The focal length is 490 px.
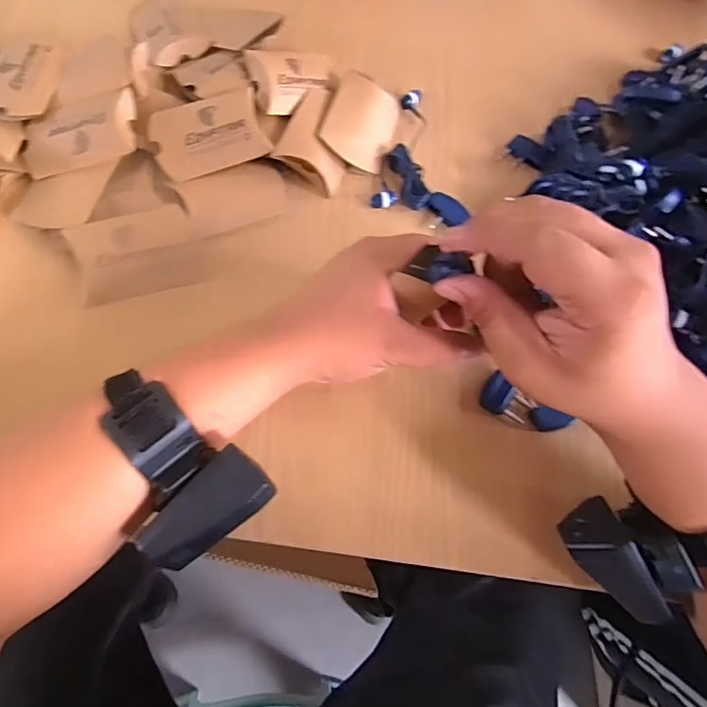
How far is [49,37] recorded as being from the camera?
1.319 feet

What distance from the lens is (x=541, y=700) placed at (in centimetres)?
47.2

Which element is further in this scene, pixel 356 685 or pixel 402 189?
pixel 356 685

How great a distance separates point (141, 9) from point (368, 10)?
0.704 feet

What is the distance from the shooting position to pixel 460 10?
0.493m

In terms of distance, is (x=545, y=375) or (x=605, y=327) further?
(x=545, y=375)

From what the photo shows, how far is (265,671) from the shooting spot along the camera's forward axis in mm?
930

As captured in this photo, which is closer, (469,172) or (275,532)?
(275,532)

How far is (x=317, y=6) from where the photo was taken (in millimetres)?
476

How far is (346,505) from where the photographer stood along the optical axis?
12.08 inches

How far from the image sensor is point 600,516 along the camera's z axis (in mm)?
283

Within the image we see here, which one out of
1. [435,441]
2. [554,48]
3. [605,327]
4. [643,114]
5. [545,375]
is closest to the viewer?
[605,327]

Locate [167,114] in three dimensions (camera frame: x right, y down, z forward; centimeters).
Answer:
(-14.1, -18.0, 35.5)

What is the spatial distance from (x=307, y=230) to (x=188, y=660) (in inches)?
35.12

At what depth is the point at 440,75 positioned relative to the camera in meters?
0.461

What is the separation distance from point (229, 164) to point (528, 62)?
12.04 inches

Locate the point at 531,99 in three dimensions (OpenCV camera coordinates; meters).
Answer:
(0.155, -0.227, 0.466)

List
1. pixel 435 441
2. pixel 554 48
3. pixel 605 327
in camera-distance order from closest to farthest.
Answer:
pixel 605 327 → pixel 435 441 → pixel 554 48

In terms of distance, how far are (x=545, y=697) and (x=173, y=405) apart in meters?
0.456

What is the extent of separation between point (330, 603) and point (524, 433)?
0.783m

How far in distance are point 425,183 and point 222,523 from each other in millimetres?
299

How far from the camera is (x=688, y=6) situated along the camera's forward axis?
1.802ft

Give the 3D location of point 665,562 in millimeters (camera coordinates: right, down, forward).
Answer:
(151, 103, 267)
